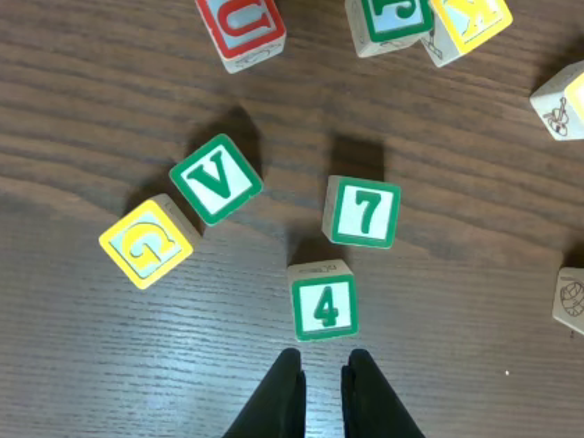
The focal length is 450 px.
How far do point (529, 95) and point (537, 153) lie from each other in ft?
0.105

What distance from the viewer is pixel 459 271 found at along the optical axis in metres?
0.244

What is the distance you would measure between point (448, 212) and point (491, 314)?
2.57 inches

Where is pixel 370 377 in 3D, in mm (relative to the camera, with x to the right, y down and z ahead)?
(14, 28, 79)

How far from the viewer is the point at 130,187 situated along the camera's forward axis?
0.744ft

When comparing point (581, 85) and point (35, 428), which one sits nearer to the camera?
point (581, 85)

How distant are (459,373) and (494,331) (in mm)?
31

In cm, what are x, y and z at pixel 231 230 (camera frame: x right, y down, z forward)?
(-3.0, 0.6, 23.3)

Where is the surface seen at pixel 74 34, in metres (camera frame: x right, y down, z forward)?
(-0.102, -0.087, 0.216)

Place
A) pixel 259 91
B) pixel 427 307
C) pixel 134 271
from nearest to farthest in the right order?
pixel 134 271 < pixel 259 91 < pixel 427 307

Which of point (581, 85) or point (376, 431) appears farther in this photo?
point (581, 85)

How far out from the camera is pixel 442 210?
239 mm

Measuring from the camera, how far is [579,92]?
0.205m

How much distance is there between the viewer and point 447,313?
247 mm

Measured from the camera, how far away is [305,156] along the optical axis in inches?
9.07

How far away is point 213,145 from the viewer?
0.197 meters

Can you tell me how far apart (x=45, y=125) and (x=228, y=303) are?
4.86 inches

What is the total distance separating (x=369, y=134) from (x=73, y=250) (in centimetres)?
15.9

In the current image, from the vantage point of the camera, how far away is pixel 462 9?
0.642 feet

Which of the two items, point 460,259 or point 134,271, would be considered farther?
point 460,259

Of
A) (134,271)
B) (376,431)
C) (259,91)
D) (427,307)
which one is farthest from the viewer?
(427,307)

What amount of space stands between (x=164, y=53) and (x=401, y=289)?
170mm

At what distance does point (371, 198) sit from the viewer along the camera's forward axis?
204 millimetres
